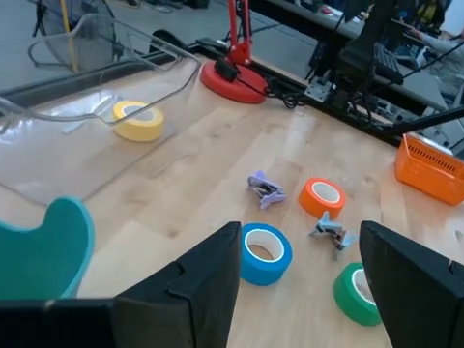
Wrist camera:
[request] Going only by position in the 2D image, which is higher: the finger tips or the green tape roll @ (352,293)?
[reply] The finger tips are higher in the 2D image.
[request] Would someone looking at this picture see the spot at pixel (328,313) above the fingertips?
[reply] No.
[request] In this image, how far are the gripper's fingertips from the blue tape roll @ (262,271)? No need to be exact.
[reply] It's 20 cm.
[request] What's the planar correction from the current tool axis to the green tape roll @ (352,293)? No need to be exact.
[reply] About 7 cm right and 16 cm down.
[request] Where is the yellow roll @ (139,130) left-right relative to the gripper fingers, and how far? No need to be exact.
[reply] My estimate is 18 cm left.
